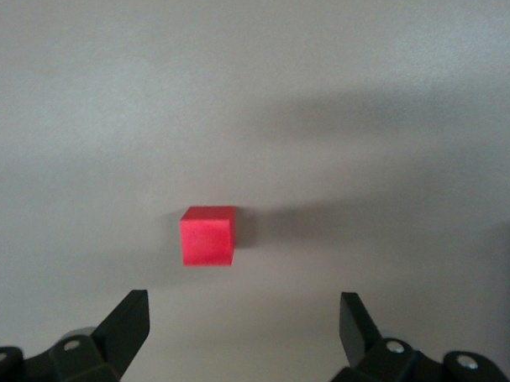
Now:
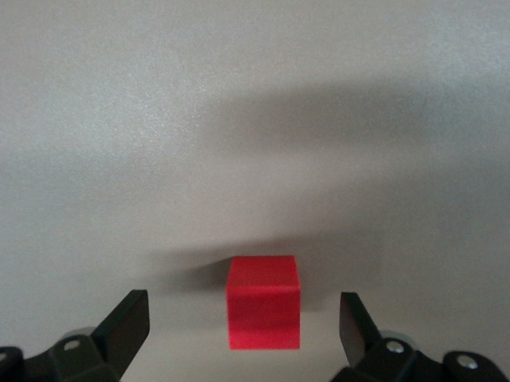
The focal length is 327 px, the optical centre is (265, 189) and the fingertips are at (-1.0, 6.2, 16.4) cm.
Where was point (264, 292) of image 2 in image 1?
[206, 224]
